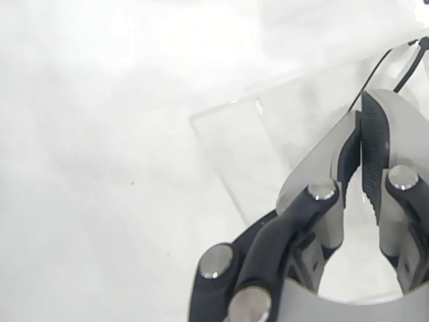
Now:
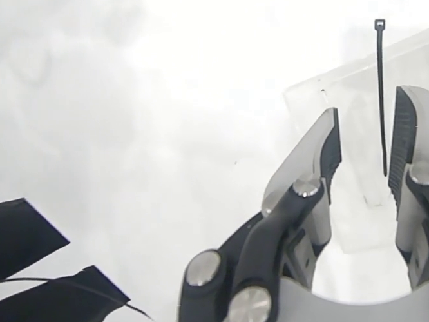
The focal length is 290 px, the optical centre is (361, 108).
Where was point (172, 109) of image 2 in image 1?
[22, 111]
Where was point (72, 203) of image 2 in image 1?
out of view
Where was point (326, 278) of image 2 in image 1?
hidden
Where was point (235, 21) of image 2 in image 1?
out of view
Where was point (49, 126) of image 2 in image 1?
out of view
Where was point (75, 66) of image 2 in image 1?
out of view
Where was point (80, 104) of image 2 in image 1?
out of view
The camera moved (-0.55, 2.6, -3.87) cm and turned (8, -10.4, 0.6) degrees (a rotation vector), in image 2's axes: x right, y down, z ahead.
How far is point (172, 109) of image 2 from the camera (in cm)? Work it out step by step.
In image 1: (22, 111)
Lens distortion: small
Corrected for the turn = (22, 111) rotated by (-8, 10.4, -0.6) degrees = (123, 151)
Parallax in x = 123 - 172 = -49 px
Pixels from centre = 123 - 361 = -238 px
Depth = (focal length · move right - pixels from centre · move ahead) / parallax = (290 · (-0.55) - (-238) · (-3.87)) / (-49) = (-159.5 - 921.06) / (-49) = -1080.56 / (-49) = 22.1 cm
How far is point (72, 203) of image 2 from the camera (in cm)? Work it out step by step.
In image 1: out of view, so can't triangulate
Depth ≈ 26.6 cm
